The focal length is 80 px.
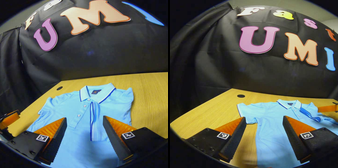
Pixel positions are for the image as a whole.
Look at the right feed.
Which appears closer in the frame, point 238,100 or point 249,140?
point 249,140

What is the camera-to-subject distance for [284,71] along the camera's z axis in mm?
515

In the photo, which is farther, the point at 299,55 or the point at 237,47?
the point at 237,47

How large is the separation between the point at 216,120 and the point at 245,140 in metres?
0.130

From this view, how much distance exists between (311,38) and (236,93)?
83.1 cm

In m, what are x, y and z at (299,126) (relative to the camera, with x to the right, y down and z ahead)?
(0.068, 0.077, 0.083)

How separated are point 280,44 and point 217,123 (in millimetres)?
644

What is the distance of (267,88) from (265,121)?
36.6 cm

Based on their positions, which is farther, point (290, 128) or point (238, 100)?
point (238, 100)

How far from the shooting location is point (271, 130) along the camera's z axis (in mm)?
185

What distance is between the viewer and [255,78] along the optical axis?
0.570 meters

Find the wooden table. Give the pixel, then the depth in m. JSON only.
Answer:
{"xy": [209, 114], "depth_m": 0.237}

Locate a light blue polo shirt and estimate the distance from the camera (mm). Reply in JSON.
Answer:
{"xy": [272, 123], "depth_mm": 223}

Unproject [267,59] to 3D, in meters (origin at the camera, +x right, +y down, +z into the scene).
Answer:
(0.092, -0.203, 0.517)

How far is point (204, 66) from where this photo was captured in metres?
0.550

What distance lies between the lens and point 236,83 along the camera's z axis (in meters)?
0.610

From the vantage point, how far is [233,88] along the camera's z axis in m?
0.626

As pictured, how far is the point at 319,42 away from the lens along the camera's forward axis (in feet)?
1.228

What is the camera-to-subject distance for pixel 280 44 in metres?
0.468
